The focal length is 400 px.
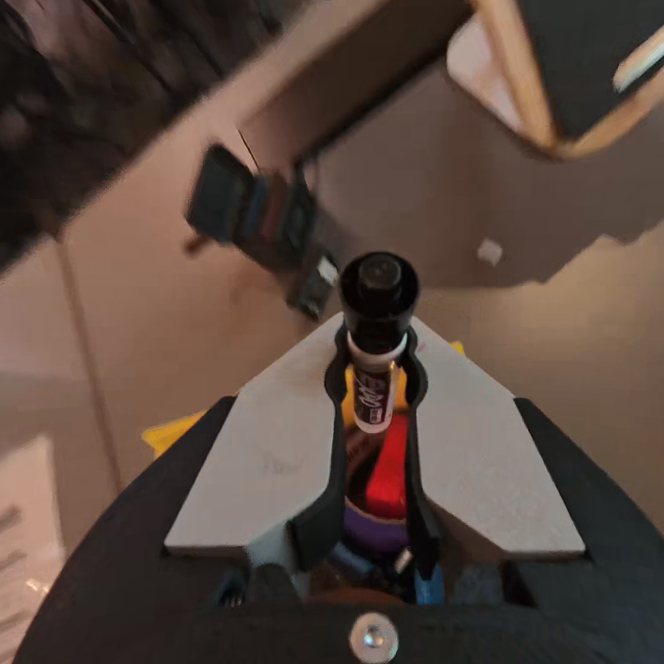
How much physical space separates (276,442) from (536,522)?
50 millimetres

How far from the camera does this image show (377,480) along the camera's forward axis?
233 millimetres

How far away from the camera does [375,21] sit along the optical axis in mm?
434

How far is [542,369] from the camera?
27.1 centimetres

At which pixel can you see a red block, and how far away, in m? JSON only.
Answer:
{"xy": [389, 465], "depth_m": 0.236}

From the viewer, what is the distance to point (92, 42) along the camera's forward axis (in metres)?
2.216

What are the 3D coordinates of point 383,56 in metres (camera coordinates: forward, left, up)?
(0.417, -0.055, 0.270)

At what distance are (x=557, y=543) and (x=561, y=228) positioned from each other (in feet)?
0.965

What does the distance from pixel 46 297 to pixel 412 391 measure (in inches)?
22.45

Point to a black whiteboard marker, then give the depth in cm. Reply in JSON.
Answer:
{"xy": [375, 334], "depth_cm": 8.9}

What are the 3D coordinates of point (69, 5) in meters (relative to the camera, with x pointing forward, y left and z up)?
(2.391, 1.326, 1.669)

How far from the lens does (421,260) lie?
0.337 metres

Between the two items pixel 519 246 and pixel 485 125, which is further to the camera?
pixel 485 125

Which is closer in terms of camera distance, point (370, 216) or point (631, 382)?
point (631, 382)

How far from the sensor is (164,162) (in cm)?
52.0

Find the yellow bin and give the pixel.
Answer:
(167, 436)

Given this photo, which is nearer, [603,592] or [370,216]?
[603,592]

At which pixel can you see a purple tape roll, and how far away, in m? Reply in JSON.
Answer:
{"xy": [373, 527], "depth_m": 0.217}

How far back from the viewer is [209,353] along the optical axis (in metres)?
0.410

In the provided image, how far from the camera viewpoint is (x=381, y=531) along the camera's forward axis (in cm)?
21.5

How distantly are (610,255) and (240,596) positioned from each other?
31.5cm
